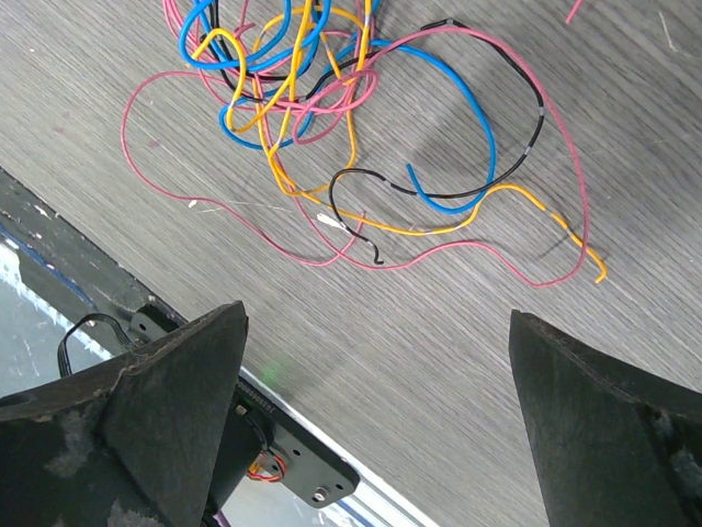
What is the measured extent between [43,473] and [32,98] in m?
0.28

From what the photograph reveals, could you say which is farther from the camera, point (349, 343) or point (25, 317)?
point (25, 317)

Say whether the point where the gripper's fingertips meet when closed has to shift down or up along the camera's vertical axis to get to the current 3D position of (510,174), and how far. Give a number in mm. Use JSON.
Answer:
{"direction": "up", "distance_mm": 51}

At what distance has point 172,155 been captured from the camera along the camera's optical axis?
253mm

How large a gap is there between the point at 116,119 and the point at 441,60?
17.9 centimetres

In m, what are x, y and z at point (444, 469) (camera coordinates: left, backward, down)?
(-0.060, -0.294, 0.130)

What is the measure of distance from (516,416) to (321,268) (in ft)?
0.42

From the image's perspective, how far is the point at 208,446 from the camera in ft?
0.41

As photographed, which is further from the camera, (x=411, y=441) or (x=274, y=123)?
(x=411, y=441)

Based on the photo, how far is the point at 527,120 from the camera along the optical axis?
16.5 cm

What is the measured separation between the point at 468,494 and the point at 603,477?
0.794 feet

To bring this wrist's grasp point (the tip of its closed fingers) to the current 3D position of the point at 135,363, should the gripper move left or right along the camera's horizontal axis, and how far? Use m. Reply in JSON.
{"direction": "left", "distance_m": 0.051}

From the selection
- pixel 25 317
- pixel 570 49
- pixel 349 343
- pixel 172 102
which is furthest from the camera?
pixel 25 317

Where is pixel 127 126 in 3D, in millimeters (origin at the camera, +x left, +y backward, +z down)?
(117, -257, -72)

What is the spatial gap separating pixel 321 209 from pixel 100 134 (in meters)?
0.14

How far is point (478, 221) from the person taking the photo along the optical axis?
194 mm

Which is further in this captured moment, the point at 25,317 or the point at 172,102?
the point at 25,317

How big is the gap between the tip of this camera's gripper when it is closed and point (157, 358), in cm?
6.8

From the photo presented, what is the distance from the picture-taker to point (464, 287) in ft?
0.70

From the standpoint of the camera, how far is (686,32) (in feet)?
0.43

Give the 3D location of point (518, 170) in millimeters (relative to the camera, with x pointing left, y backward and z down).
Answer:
(-64, -176, -35)

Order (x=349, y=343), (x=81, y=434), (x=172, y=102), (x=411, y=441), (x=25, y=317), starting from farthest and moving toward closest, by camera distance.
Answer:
(x=25, y=317) → (x=411, y=441) → (x=349, y=343) → (x=172, y=102) → (x=81, y=434)

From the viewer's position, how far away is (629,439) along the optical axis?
74mm

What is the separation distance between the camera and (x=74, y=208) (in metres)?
0.32

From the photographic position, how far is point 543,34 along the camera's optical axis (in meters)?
0.15

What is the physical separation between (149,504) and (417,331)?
0.17m

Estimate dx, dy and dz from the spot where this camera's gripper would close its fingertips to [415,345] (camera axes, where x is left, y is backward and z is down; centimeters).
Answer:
(-2.6, -9.9, 2.6)
